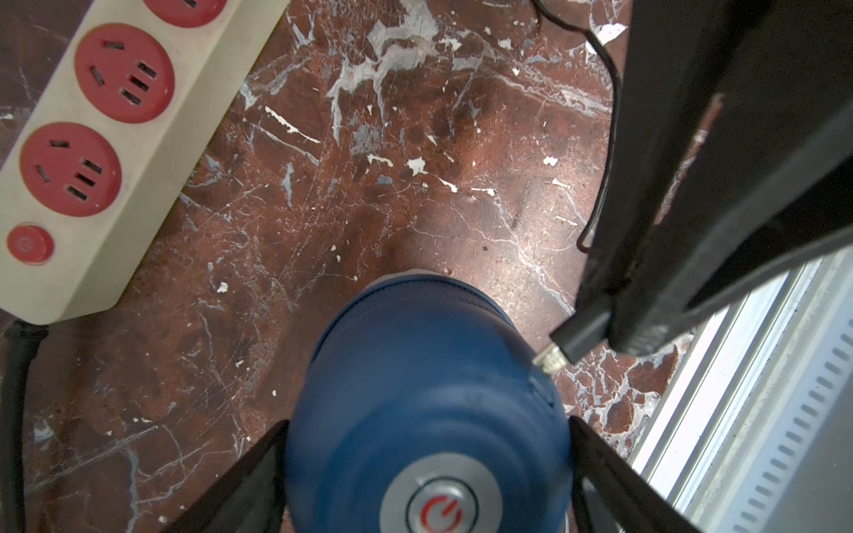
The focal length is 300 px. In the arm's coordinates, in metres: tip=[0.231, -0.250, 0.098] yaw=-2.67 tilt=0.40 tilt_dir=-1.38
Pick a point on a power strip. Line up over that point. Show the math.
Power strip: pixel (72, 254)
Where the gripper would land: (424, 434)
Gap right in the picture ≈ -0.149 m
Gap up in the picture ≈ 0.053 m
Picture right, in the arm's axes = (cos(yaw), sin(yaw)) = (cos(-2.67), sin(-2.67)) = (-0.891, -0.454)
Picture up, in the arm's axes = (-sin(yaw), cos(yaw)) = (0.454, -0.891)
Move = gap right × picture right + gap up × picture up = -0.149 × (-0.891, -0.454) + 0.053 × (0.454, -0.891) = (0.157, 0.020) m
Target = tip + move = (0.231, -0.250) + (0.157, 0.020) = (0.388, -0.230) m
Length of the move = √(0.157² + 0.020²) = 0.158 m
Lined up to begin with (within 0.02 m)? 0.158 ≥ 0.02, so no
